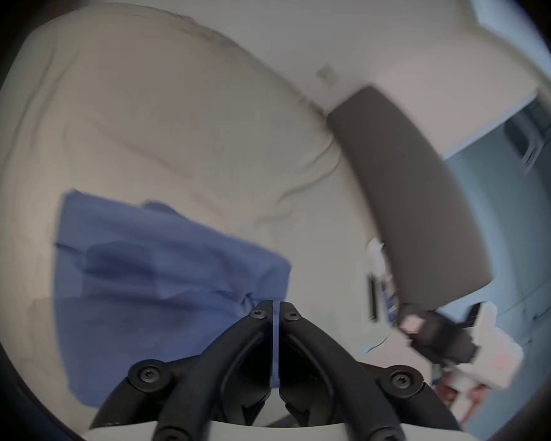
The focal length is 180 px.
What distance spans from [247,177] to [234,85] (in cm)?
37.1

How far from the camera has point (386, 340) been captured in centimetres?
48.2

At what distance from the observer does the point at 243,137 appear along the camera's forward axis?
346 mm

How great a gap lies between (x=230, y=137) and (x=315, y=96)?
1.23 m

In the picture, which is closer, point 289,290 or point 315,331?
point 315,331

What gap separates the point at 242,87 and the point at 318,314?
647 millimetres

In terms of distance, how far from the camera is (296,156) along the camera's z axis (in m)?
0.50

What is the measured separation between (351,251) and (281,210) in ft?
0.99

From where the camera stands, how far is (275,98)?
0.64m

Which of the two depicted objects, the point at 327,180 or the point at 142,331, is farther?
the point at 327,180

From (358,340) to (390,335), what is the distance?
33.1 centimetres

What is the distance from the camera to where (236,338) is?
6.7 cm

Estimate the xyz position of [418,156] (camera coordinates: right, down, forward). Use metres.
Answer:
(0.744, -0.342, 0.707)

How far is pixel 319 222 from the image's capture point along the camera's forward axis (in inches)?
16.81

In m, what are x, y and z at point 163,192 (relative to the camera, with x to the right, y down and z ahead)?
(-0.129, -0.032, 0.182)

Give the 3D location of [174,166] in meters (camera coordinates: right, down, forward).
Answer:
(-0.131, -0.070, 0.205)

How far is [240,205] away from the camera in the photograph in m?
0.26

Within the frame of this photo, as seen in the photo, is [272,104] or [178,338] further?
[272,104]

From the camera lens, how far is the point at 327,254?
0.39m

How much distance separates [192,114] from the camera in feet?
0.86

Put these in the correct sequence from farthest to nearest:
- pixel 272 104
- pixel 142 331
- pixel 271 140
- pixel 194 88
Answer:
pixel 272 104
pixel 271 140
pixel 194 88
pixel 142 331

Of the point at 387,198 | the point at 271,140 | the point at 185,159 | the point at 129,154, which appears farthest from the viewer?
the point at 387,198

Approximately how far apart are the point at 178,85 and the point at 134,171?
9.70 inches
